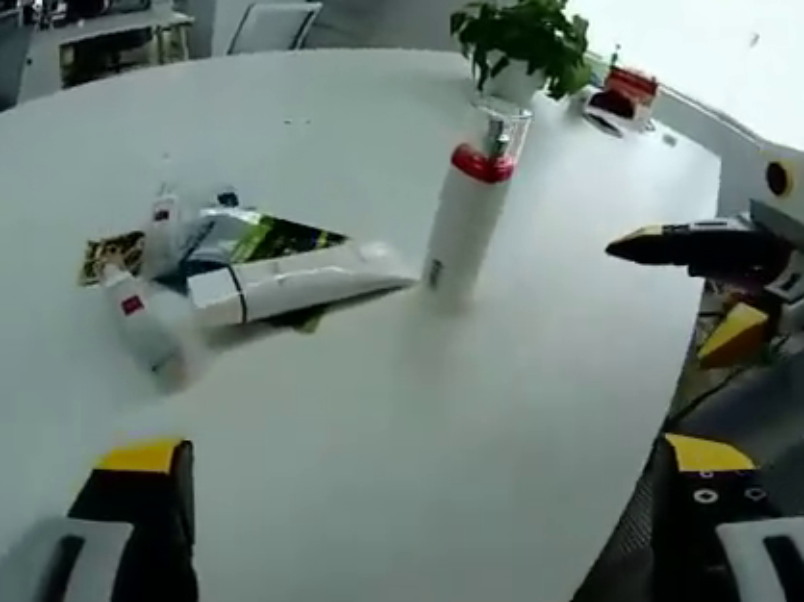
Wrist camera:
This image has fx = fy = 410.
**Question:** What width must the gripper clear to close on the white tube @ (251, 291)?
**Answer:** 4.0 cm

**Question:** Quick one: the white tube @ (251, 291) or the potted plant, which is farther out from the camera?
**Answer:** the potted plant

